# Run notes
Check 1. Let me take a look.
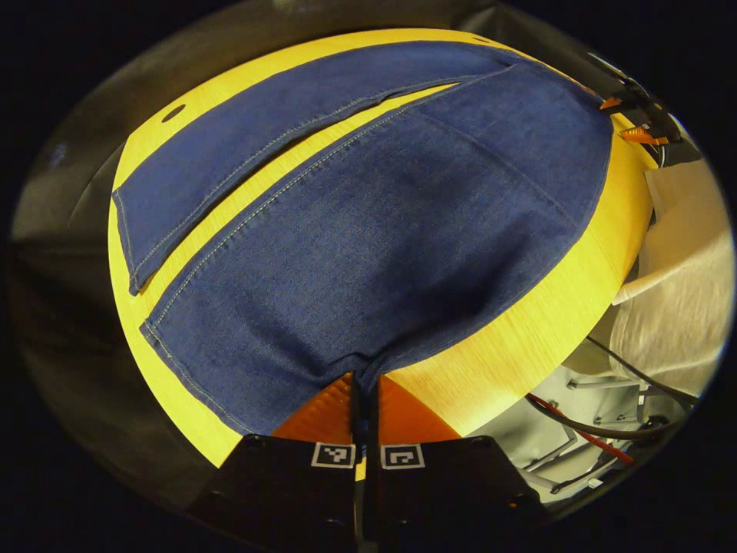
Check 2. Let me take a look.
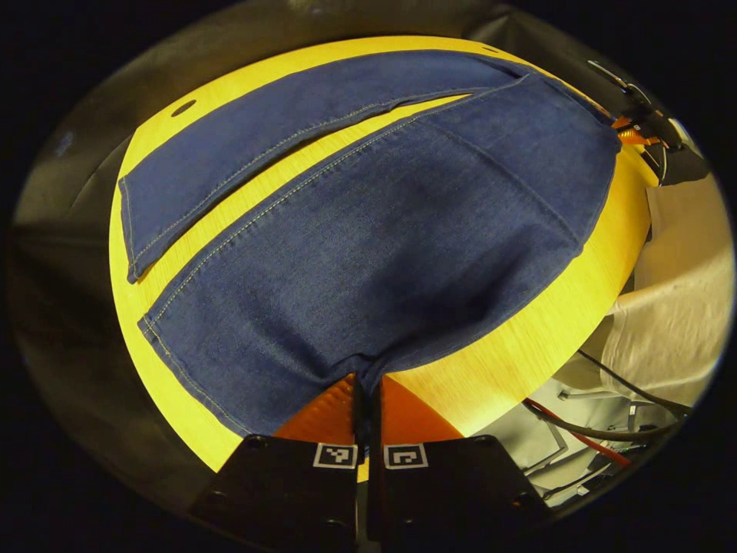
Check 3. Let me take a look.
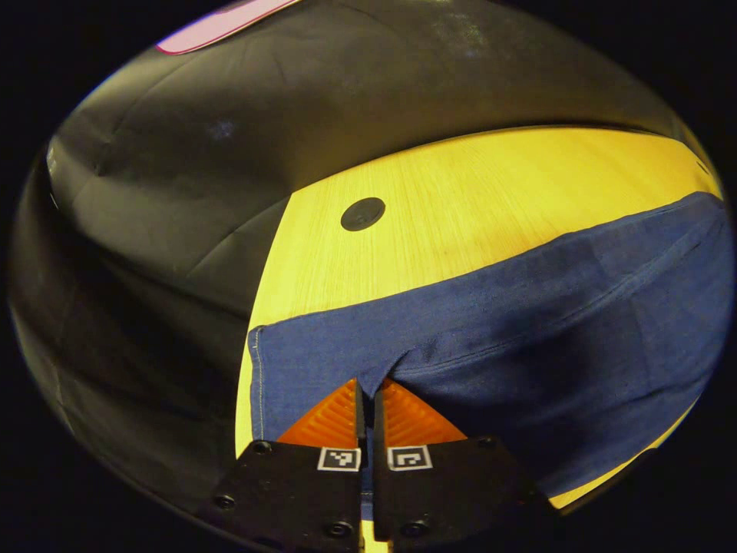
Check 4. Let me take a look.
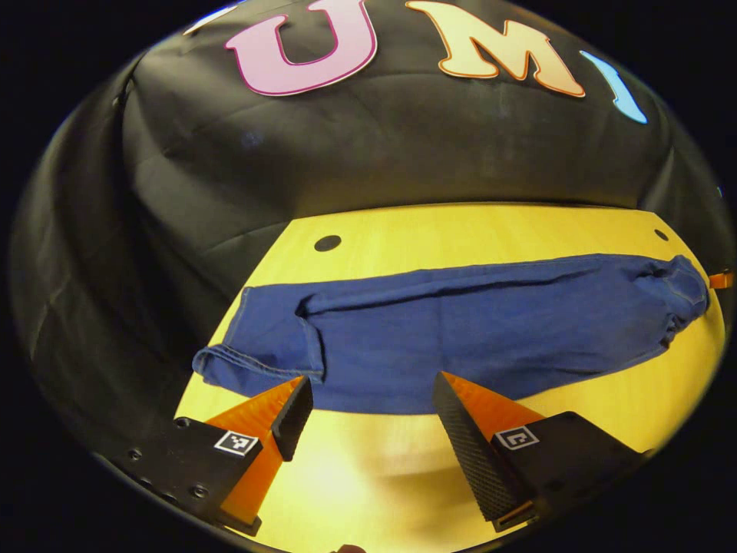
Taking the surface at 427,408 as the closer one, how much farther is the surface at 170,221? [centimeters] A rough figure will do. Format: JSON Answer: {"answer_cm": 21}
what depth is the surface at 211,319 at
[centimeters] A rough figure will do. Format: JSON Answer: {"answer_cm": 55}
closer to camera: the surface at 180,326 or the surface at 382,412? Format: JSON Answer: {"answer": "surface at 382,412"}
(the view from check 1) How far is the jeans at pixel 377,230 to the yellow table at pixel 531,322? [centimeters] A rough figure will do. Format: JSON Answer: {"answer_cm": 12}
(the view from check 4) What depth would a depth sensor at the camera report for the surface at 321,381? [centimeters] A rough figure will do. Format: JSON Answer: {"answer_cm": 25}
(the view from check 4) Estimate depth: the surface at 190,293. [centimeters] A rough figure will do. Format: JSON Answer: {"answer_cm": 50}
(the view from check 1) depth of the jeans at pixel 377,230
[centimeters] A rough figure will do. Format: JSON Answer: {"answer_cm": 14}
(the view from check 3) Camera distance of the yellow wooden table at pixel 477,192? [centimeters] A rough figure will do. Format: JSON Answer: {"answer_cm": 22}
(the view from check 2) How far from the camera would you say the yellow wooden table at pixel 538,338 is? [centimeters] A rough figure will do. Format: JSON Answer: {"answer_cm": 13}
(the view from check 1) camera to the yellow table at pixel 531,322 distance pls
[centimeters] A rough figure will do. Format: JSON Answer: {"answer_cm": 13}
